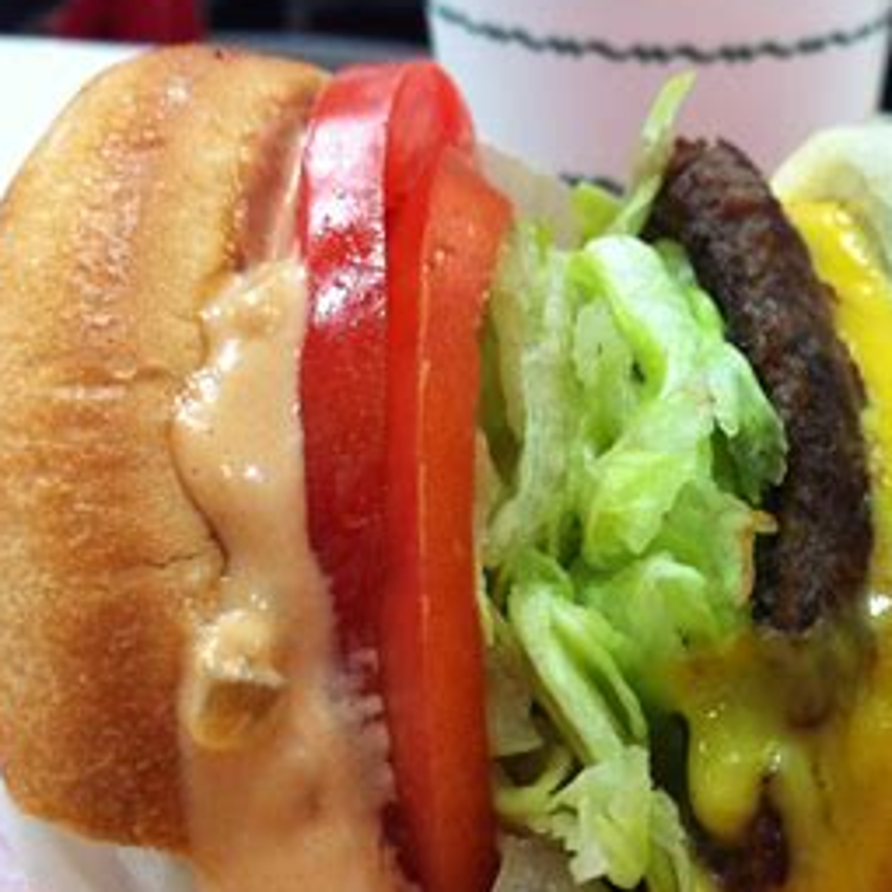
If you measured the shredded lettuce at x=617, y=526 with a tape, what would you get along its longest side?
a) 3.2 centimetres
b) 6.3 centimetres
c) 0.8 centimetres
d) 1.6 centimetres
b
